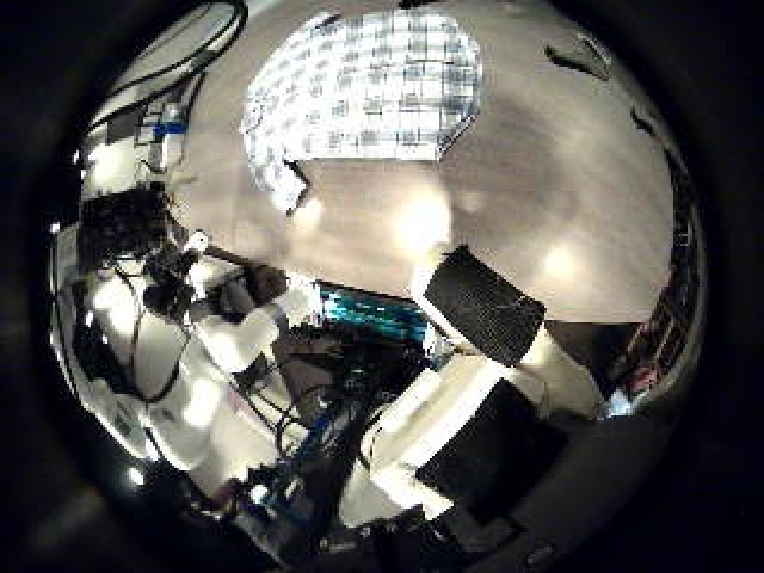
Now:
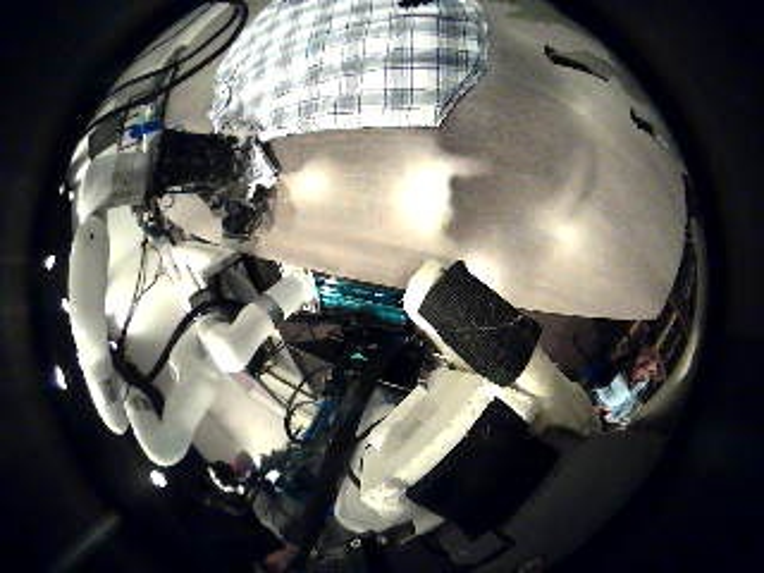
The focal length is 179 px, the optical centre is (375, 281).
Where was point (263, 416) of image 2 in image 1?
[251, 438]
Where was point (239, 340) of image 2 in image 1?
[245, 340]
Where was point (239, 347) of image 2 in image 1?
[244, 347]
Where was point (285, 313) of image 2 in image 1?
[290, 321]
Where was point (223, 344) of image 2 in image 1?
[228, 343]
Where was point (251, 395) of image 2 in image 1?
[240, 415]
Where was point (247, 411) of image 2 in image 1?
[234, 432]
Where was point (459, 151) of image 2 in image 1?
[458, 181]
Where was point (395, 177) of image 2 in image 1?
[402, 203]
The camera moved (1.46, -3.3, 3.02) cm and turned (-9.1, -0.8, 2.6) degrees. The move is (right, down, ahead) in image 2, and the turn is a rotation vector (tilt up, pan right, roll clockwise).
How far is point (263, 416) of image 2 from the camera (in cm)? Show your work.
Match in image 1: (251, 438)
Lens distortion: too large to triangulate
Estimated depth ≈ 323.4 cm
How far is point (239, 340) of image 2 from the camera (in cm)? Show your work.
Match in image 1: (245, 340)
Lens distortion: too large to triangulate
Estimated depth ≈ 31.2 cm
